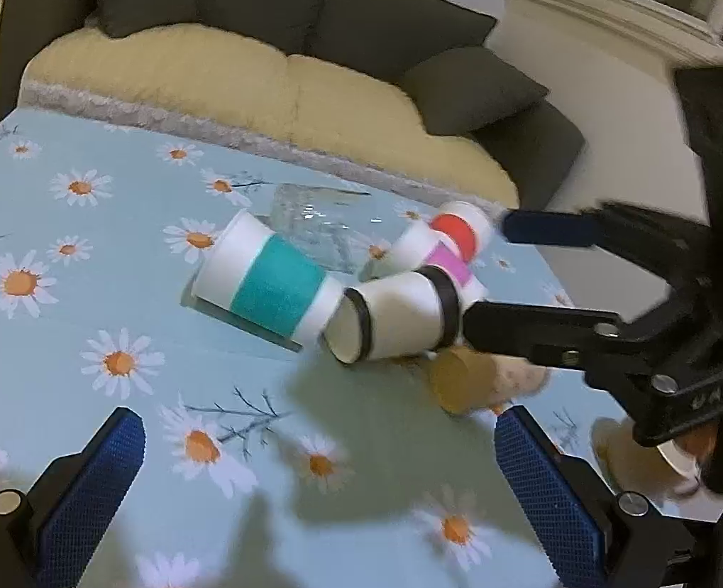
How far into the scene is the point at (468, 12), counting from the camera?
~111.9 cm
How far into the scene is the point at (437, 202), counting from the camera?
~92.0 cm
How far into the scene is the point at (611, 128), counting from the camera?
~85.8 cm
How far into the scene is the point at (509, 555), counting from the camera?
~25.7 cm
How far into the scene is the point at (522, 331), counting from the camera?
~12.9 cm
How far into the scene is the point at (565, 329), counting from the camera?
~12.0 cm
